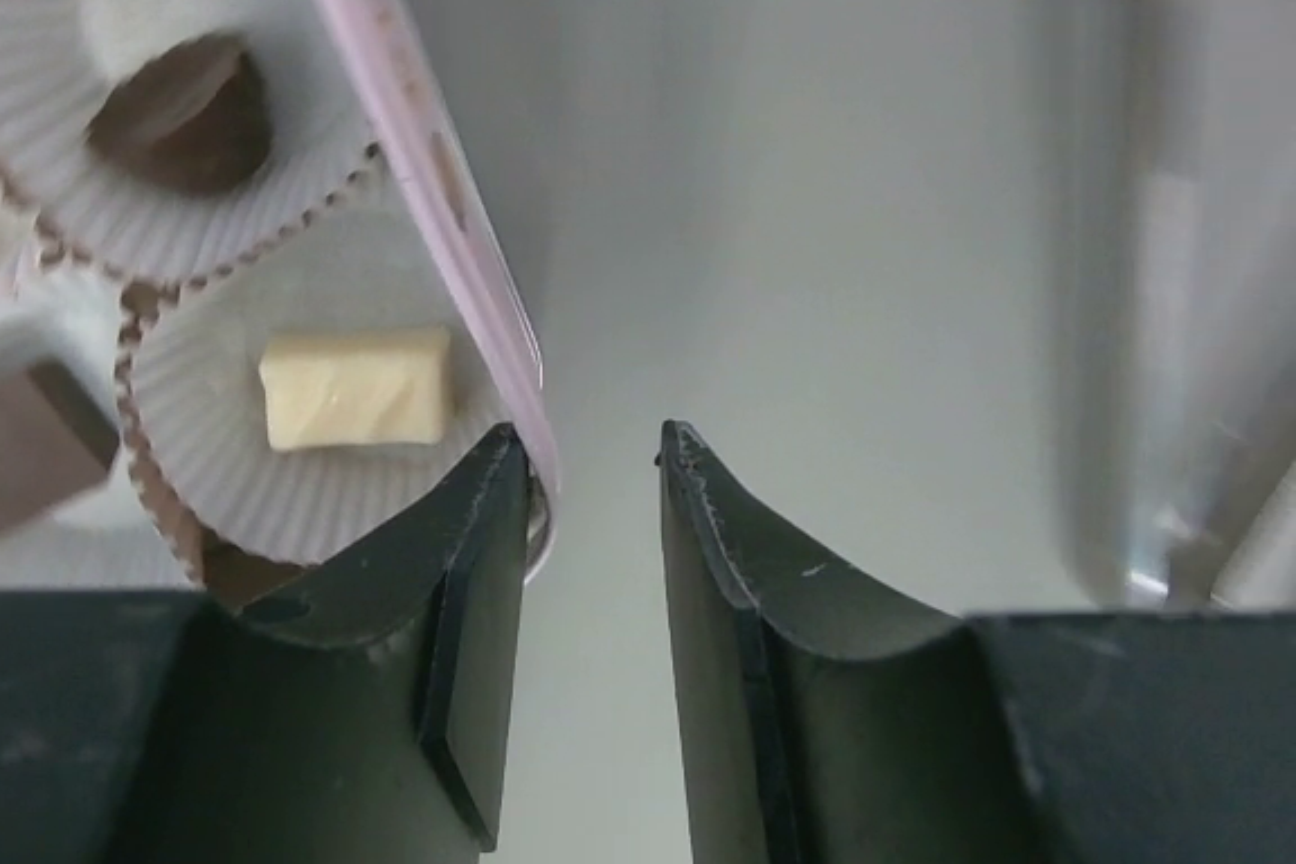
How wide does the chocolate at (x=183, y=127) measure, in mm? Probably around 31 mm.
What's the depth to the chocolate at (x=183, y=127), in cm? 16 cm or so.
